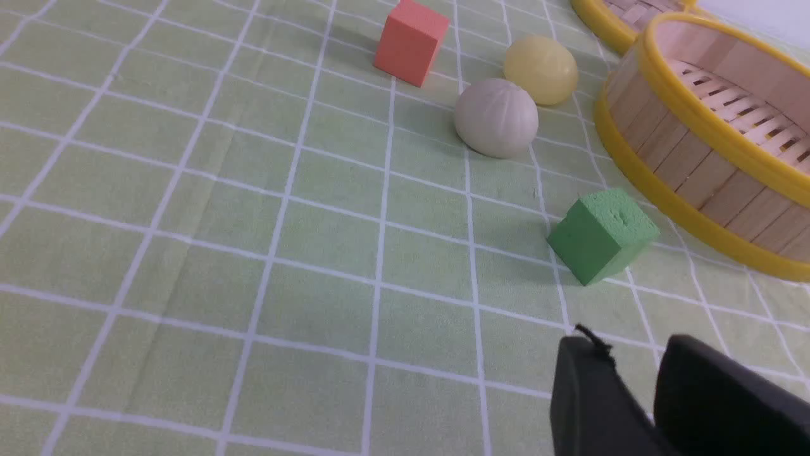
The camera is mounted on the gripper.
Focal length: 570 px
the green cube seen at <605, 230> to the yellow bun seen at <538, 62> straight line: 6.2 in.
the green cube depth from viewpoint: 11.0 in.
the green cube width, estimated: 1.9 in.
